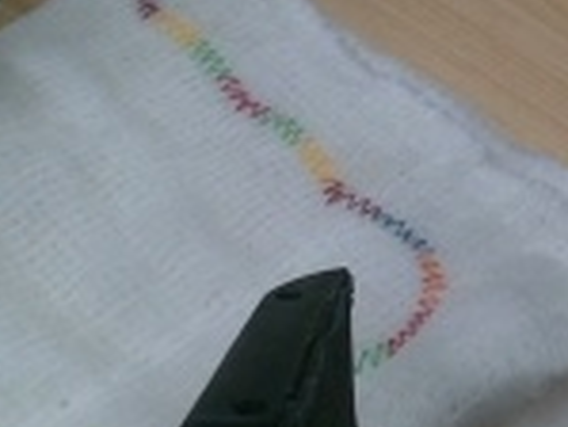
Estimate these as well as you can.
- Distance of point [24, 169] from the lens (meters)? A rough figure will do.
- About 0.17 meters.
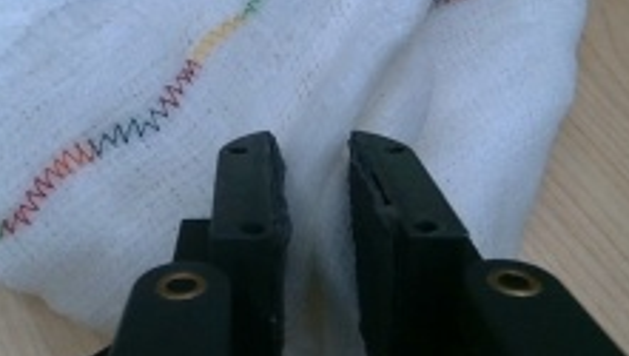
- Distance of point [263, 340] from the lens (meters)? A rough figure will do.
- About 0.07 meters.
